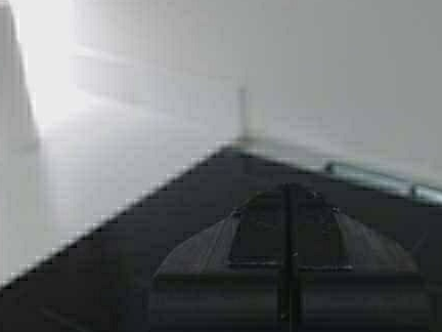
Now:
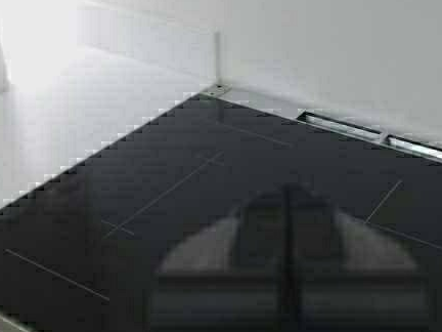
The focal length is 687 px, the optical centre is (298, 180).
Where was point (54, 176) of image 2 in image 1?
[87, 234]
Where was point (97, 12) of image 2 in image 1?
[124, 69]
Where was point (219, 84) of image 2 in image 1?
[244, 135]
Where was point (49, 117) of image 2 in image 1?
[78, 173]
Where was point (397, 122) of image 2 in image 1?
[422, 171]
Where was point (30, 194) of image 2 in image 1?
[62, 251]
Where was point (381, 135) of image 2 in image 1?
[406, 184]
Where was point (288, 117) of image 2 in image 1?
[313, 168]
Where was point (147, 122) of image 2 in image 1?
[174, 176]
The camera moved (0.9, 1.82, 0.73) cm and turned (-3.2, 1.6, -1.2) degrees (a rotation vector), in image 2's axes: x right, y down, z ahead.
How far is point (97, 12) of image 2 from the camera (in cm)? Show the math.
Match in image 1: (124, 69)
Lens distortion: small
Corrected for the turn = (124, 69) rotated by (3.2, -1.6, 1.2) degrees = (104, 24)
Disparity in y = 24 − 12 = 12 px
Pixels from centre = 24 − 180 = -156 px
Depth = (focal length × move down − pixels from centre × move ahead) ÷ disparity = (687 × 1.82 − (-156) × 0.73) ÷ 12 = (1250.34 − (-113.88)) ÷ 12 = 1364.22 ÷ 12 = 113.7 cm
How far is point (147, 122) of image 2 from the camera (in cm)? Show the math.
Match in image 1: (174, 176)
Lens distortion: small
Corrected for the turn = (174, 176) rotated by (3.2, -1.6, 1.2) degrees = (154, 135)
Disparity in y = 135 − 122 = 13 px
Pixels from centre = 135 − 180 = -45 px
Depth = (focal length × move down − pixels from centre × move ahead) ÷ disparity = (687 × 1.82 − (-45) × 0.73) ÷ 13 = (1250.34 − (-32.85)) ÷ 13 = 1283.19 ÷ 13 = 98.7 cm
